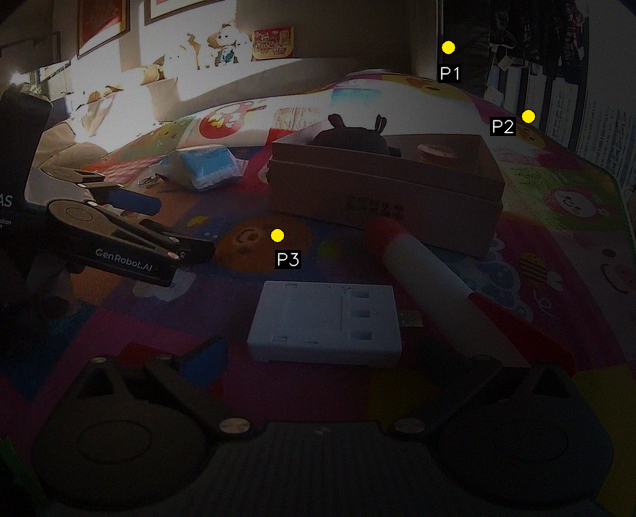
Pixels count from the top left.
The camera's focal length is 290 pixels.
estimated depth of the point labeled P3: 0.25 m
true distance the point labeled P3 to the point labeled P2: 4.06 m
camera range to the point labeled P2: 2.70 m
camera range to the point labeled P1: 1.02 m
